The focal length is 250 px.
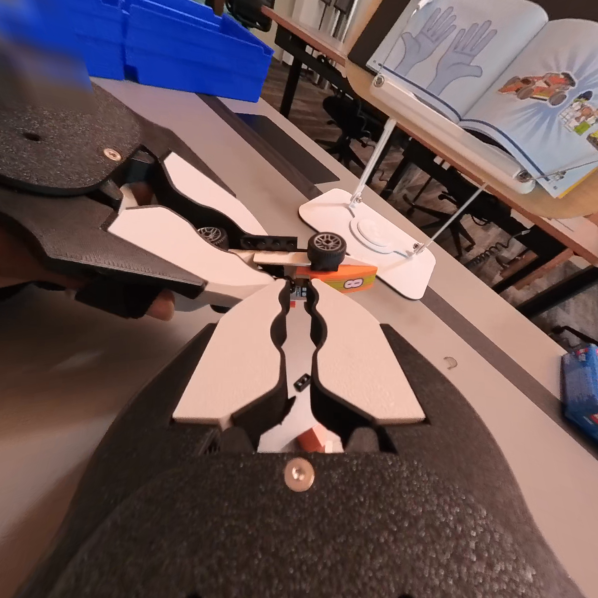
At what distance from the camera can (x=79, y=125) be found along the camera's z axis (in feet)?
0.324

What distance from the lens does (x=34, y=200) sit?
8.2cm

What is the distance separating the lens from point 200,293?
0.115 meters

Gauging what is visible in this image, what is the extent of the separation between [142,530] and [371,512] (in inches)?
1.56

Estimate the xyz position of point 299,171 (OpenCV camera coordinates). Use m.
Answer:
(0.001, -0.240, 0.472)

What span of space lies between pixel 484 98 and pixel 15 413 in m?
0.458

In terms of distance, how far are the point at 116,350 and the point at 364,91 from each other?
1.303 ft

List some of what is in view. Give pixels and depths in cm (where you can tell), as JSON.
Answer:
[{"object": "car", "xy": [326, 258], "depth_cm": 13.3}, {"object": "orange brick", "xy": [312, 448]}, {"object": "open booklet", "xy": [505, 74], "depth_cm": 24.6}]

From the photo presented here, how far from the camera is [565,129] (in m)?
0.227

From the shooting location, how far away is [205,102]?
0.506m

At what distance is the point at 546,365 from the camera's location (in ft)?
1.237

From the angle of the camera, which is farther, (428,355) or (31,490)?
(428,355)

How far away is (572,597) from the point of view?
0.129ft

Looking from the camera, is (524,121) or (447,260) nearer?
(524,121)

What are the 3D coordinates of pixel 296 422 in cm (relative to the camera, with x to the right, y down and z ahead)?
(-0.2, 9.9, 20.0)

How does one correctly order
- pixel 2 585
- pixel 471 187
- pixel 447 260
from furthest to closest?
1. pixel 471 187
2. pixel 447 260
3. pixel 2 585

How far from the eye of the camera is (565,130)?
22.8 cm

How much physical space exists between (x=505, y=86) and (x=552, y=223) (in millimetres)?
1344
